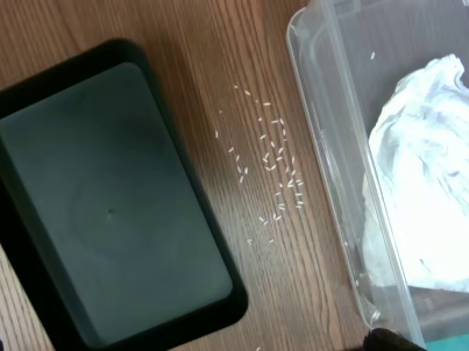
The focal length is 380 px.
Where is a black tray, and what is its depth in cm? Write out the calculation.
Position in the image: (68, 147)
Edges: (7, 254), (193, 172)
Span in the image = √((193 − 7)² + (254 − 172)²) = 203 px
Actual span ≈ 19.0 cm
Distance from the camera = focal length × actual span / span in the image = 380 × 19.0 / 203 = 35.6 cm
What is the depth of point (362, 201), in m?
0.360
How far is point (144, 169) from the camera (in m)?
0.365
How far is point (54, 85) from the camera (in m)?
0.345
